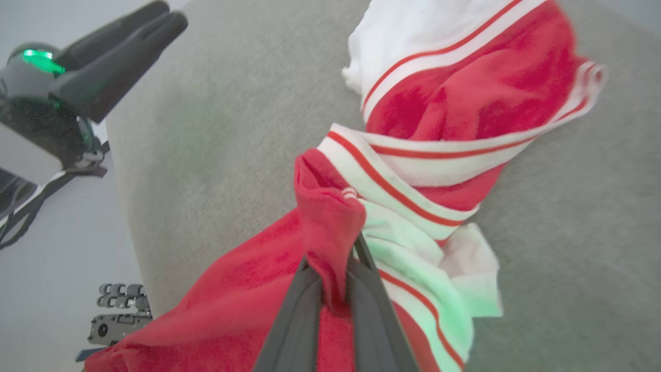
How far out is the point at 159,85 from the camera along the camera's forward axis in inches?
11.05

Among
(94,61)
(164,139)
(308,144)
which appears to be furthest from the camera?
(164,139)

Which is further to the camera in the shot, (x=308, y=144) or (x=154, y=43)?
(x=308, y=144)

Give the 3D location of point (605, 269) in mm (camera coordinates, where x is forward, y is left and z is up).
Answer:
(128, -147, -45)

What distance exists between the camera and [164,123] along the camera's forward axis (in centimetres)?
26.0

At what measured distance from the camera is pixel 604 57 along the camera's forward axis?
0.171 metres

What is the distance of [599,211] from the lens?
0.451 ft

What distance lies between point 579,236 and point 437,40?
140 mm

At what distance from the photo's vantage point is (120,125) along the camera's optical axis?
28.8 centimetres

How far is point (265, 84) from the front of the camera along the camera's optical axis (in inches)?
9.02

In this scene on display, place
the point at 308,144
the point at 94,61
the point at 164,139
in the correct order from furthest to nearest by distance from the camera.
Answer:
1. the point at 164,139
2. the point at 308,144
3. the point at 94,61

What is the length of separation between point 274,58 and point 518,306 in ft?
0.853

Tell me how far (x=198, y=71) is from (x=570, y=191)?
0.328m

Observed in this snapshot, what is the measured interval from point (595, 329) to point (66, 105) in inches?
11.81

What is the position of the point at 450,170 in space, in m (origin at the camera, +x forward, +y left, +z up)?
(0.132, -0.063, 0.007)

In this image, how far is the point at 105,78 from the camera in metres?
0.137

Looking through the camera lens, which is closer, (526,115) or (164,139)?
(526,115)

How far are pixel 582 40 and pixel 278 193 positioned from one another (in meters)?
0.255

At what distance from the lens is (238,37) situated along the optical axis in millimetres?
263

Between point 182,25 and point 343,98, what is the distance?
0.117 m

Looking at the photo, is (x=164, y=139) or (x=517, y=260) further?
(x=164, y=139)

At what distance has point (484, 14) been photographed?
0.502 ft

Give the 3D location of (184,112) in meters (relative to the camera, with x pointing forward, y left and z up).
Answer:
(0.253, 0.145, 0.072)
